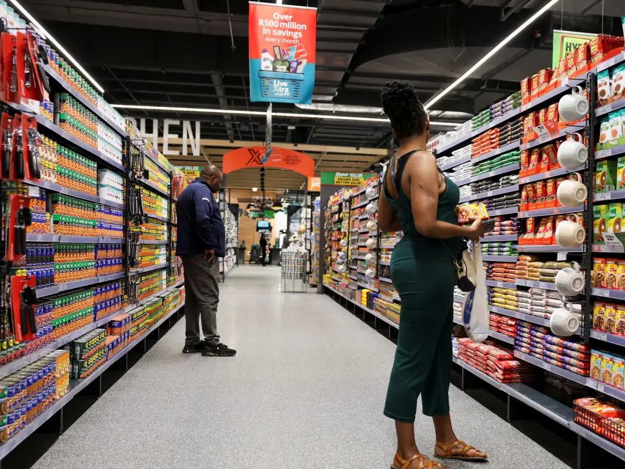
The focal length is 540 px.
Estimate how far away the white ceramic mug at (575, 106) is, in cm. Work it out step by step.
Edges: (574, 86), (574, 122)
Real span: about 18.7 cm
Span in pixels = 122 - 86 = 36 px
Distance = focal length * real span / span in pixels = 540 * 18.7 / 36 = 280.5 cm
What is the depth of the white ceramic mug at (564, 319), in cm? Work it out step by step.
Edges: (549, 321), (580, 321)
Real span: about 17.0 cm
Span in pixels = 580 - 549 = 31 px
Distance = focal length * real span / span in pixels = 540 * 17.0 / 31 = 296.1 cm
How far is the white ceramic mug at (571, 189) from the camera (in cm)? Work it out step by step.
Edges: (573, 173), (573, 206)
Real span: about 17.6 cm
Span in pixels = 206 - 173 = 33 px
Distance = focal length * real span / span in pixels = 540 * 17.6 / 33 = 288.0 cm
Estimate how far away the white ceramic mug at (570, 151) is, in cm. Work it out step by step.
Edges: (574, 133), (574, 168)
Real span: about 18.7 cm
Span in pixels = 168 - 133 = 35 px
Distance = focal length * real span / span in pixels = 540 * 18.7 / 35 = 288.5 cm
